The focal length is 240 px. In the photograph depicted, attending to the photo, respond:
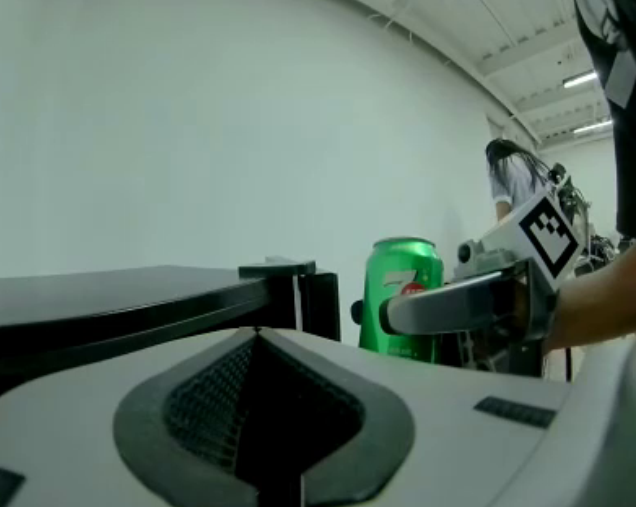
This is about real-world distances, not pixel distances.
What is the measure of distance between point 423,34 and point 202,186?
235.3 centimetres

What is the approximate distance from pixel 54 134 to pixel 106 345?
3.107 ft

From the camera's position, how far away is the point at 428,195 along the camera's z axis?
5.721 ft

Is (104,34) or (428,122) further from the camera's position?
(428,122)

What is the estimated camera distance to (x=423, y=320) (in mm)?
155

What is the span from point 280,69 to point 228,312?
1.264m

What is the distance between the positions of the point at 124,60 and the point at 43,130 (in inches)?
17.55

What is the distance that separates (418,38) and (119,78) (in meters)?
2.603

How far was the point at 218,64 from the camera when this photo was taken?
2.742 ft

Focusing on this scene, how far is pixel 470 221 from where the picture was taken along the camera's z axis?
215.1 centimetres

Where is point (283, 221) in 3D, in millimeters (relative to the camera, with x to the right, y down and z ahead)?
(-149, -139, 1085)

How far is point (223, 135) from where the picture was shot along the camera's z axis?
0.889 m

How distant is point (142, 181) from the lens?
71.2cm

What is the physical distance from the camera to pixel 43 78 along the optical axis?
0.382 m

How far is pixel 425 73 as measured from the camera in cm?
182.4

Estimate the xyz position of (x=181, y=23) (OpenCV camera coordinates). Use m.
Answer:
(-0.574, -1.060, 0.699)

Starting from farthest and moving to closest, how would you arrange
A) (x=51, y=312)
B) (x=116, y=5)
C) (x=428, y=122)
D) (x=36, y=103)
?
(x=428, y=122) → (x=116, y=5) → (x=36, y=103) → (x=51, y=312)

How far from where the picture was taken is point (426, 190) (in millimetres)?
1733

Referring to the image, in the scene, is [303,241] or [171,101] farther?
[303,241]

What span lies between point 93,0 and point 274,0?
3.333 ft

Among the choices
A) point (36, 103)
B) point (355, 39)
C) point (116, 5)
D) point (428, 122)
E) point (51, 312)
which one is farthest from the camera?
point (428, 122)

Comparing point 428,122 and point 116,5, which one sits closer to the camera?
point 116,5

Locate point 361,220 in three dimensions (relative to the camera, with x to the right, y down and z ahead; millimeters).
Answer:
(242, -177, 1366)
